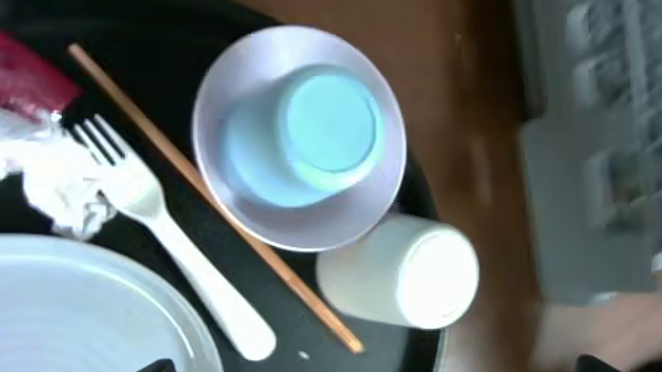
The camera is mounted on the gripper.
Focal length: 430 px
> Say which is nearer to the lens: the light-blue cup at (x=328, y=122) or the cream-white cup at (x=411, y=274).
It's the light-blue cup.
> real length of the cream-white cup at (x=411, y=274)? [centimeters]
Maybe 10.3 centimeters.
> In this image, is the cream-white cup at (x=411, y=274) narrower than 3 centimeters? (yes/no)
no
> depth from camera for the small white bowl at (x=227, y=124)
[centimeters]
Somewhere near 21.6 centimeters.
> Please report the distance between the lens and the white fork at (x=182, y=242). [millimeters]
Roughly 238 millimeters.
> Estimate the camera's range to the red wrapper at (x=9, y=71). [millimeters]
I'd estimate 195 millimeters.
